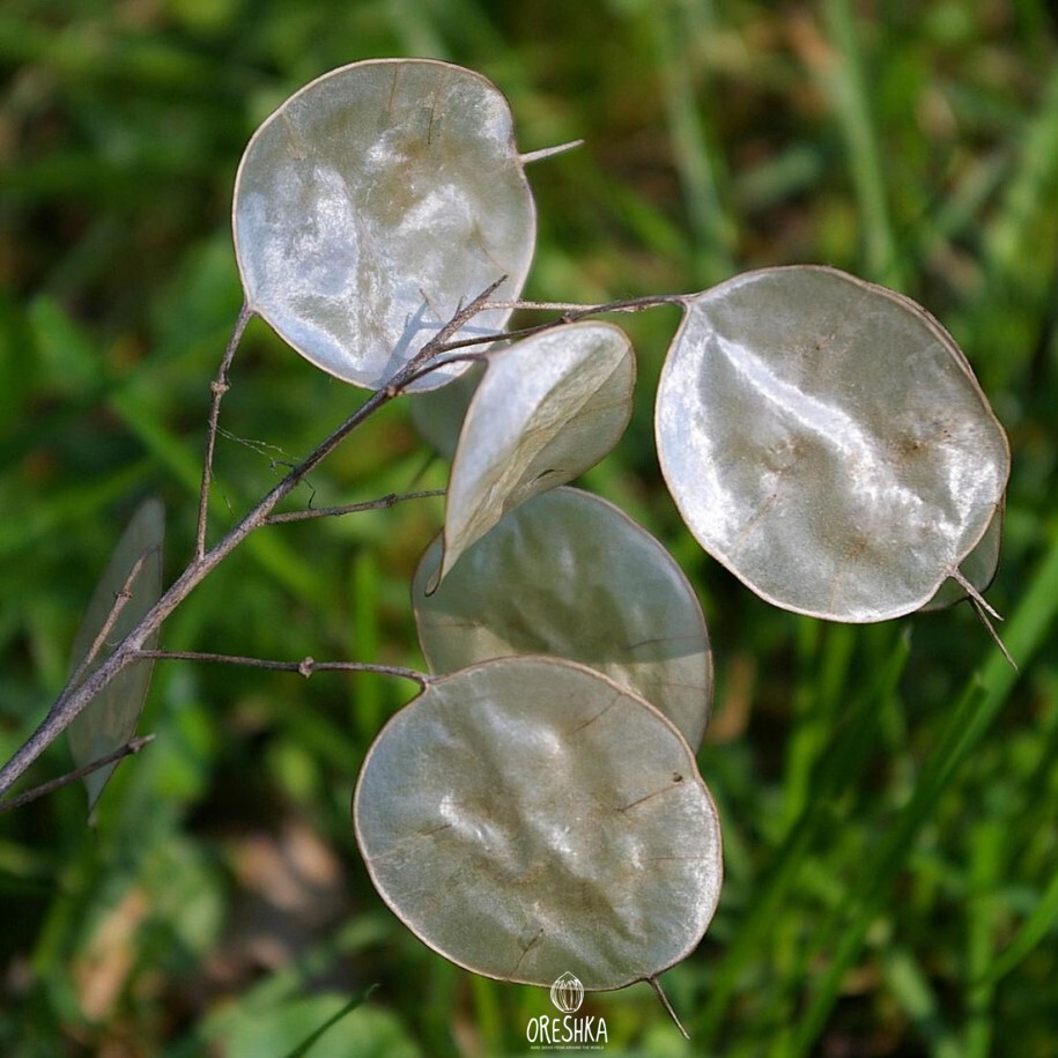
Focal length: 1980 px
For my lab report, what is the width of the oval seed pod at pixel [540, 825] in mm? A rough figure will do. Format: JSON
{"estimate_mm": 34}
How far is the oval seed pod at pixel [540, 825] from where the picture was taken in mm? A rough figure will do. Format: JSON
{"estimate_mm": 211}
